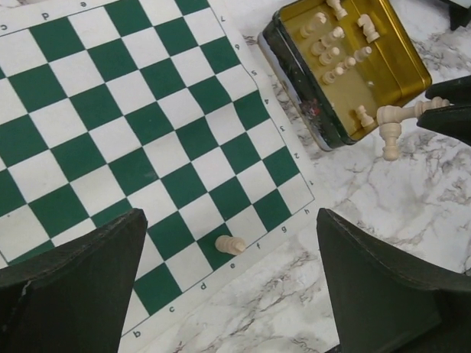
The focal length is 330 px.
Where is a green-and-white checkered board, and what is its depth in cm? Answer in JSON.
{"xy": [100, 110], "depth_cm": 32.3}
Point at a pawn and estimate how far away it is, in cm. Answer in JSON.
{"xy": [230, 245], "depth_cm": 31.4}
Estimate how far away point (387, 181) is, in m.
0.450
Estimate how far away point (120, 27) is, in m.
0.341
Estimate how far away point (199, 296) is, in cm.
33.6
